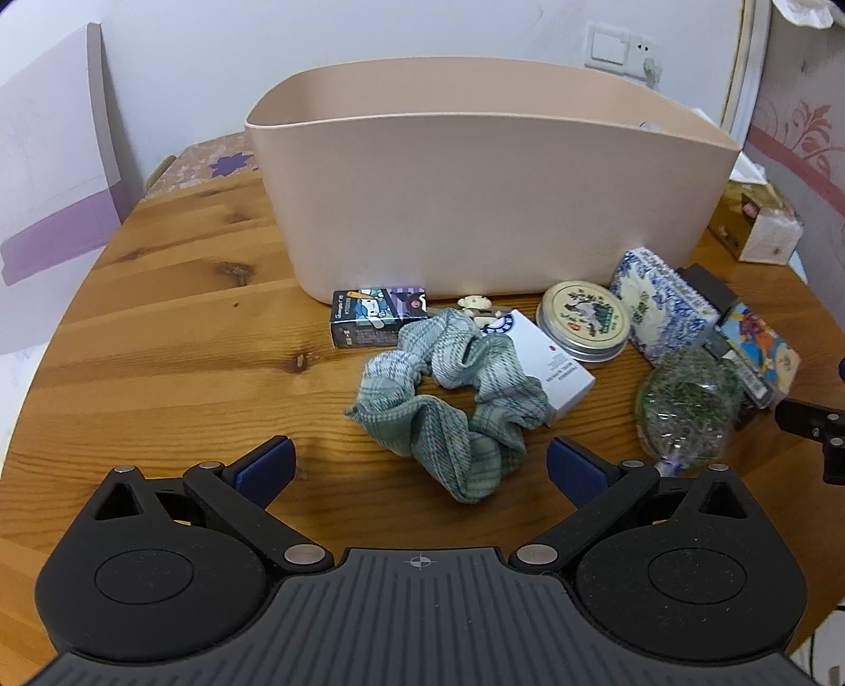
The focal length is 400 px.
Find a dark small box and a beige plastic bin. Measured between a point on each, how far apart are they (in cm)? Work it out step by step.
Dark small box: at (365, 315), depth ≈ 20.2 cm
Beige plastic bin: at (444, 174), depth ≈ 16.1 cm
Offset across the image ≈ 7.1 cm
Depth offset = 20.2 - 16.1 = 4.1 cm
Total distance = √(offset across the image² + depth offset²) = √(7.1² + 4.1²) = 8.2 cm
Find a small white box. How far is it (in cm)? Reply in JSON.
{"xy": [564, 379], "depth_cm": 18.2}
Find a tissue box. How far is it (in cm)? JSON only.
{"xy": [670, 317], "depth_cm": 18.0}
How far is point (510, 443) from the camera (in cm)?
15.7
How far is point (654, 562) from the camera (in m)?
0.052
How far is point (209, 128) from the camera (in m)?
0.505
